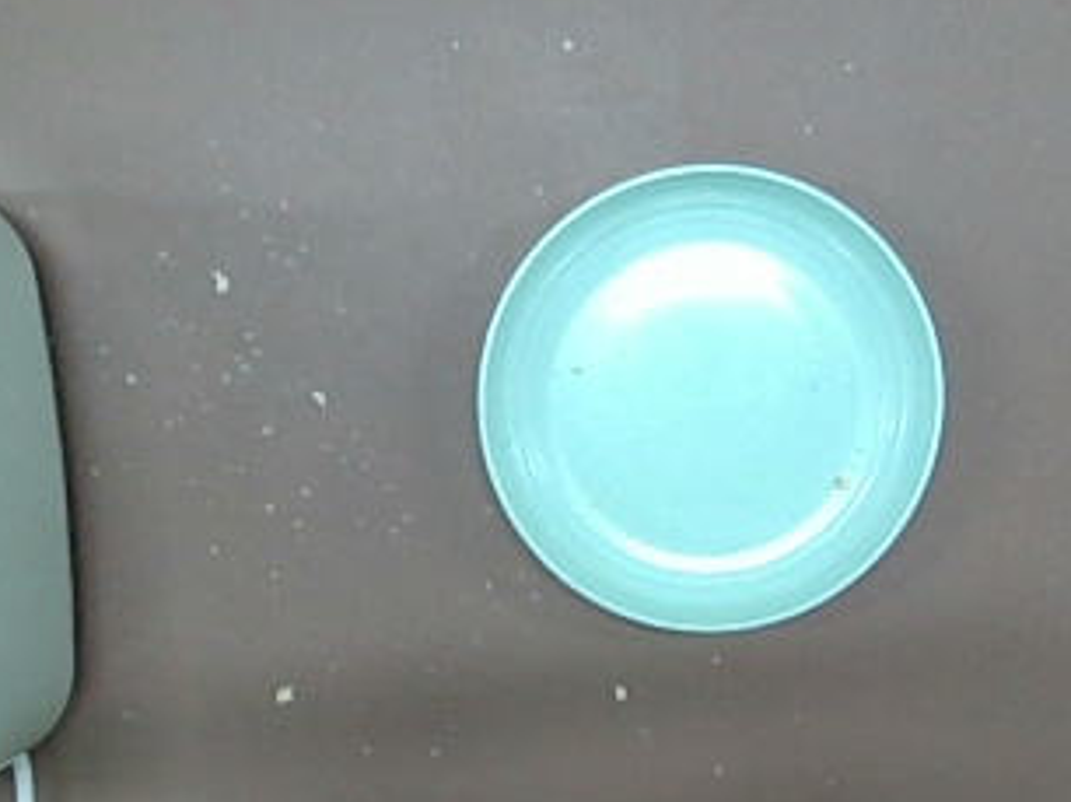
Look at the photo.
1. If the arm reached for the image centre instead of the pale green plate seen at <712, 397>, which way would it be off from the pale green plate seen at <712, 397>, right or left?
left
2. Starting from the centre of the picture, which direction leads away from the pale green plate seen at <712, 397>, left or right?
left
